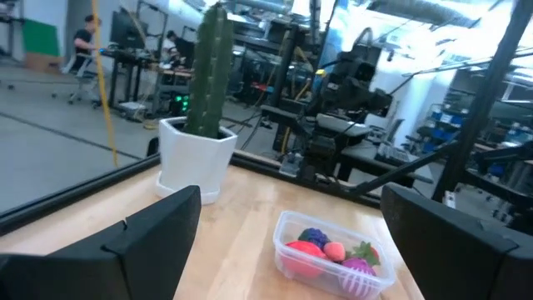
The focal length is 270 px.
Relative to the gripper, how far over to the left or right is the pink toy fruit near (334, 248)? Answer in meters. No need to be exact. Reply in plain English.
It comes to 0.09 meters right.

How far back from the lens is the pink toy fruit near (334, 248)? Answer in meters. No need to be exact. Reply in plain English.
Somewhere near 0.40 meters.

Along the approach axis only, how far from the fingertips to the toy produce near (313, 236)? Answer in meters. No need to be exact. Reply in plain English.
I'd say 0.25 meters.

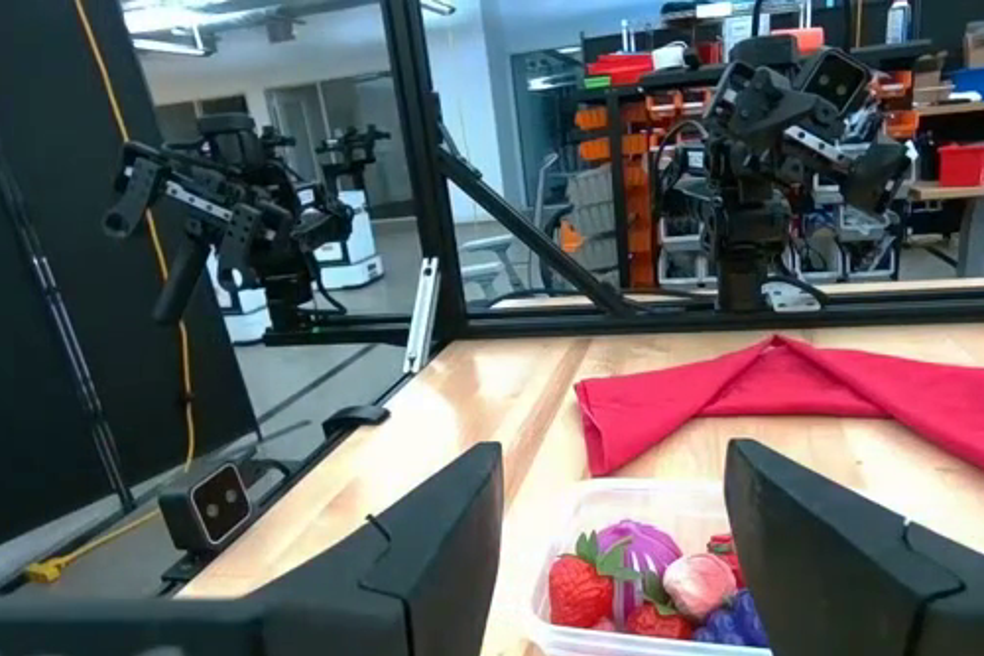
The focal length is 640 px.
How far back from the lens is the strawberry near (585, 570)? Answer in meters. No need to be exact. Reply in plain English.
Somewhere near 0.29 meters.

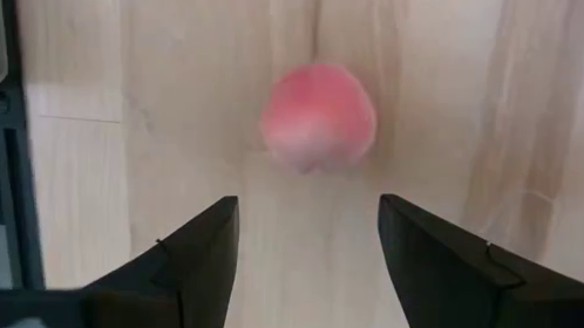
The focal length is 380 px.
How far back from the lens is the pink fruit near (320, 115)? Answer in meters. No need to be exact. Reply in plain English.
Somewhere near 0.10 meters.

